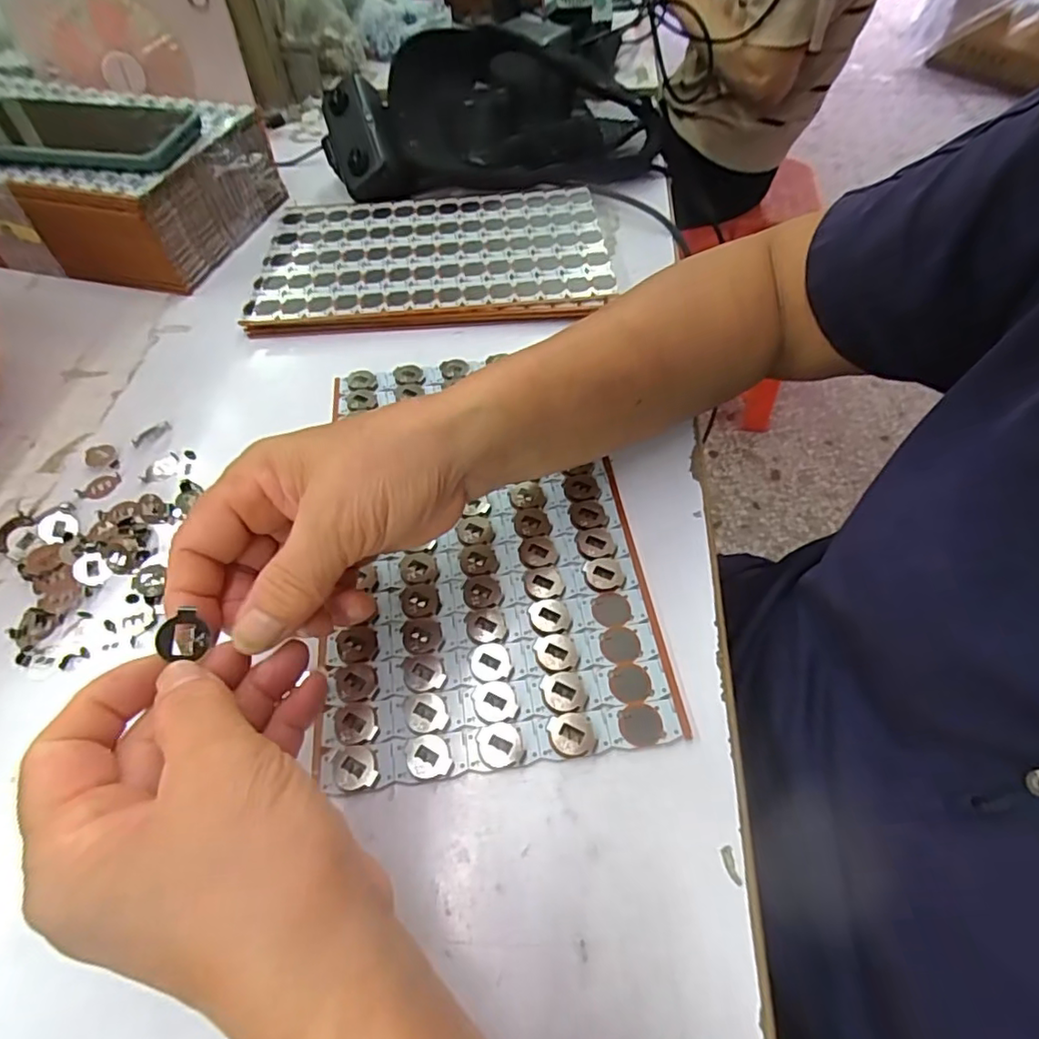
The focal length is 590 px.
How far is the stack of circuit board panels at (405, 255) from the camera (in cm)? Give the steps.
Endpoints: (251, 287), (613, 264)
Actual size: about 27.5 cm
Apparent size = sqrt((613 - 251)^2 + (287 - 264)^2) = 363 px
Distance from the camera = focal length * actual size / apparent size = 590 * 27.5 / 363 = 44.7 cm
